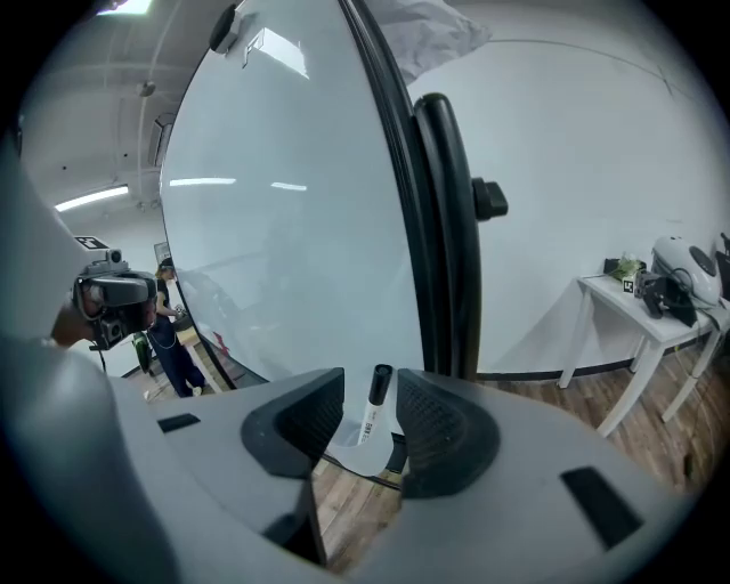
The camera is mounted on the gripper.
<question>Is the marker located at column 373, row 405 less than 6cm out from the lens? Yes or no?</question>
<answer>No</answer>
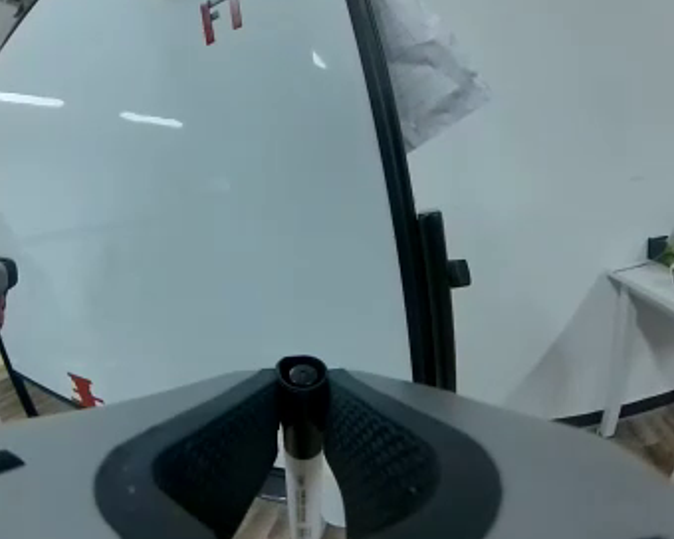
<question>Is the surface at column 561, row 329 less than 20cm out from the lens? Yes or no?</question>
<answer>No</answer>
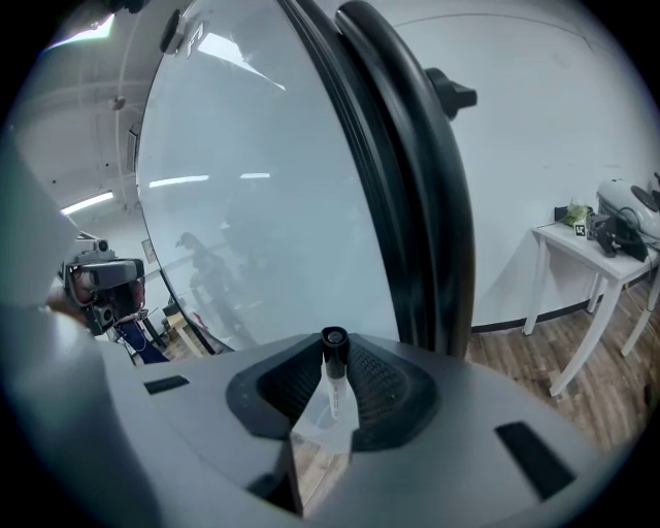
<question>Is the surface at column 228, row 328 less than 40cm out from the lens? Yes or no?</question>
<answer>Yes</answer>
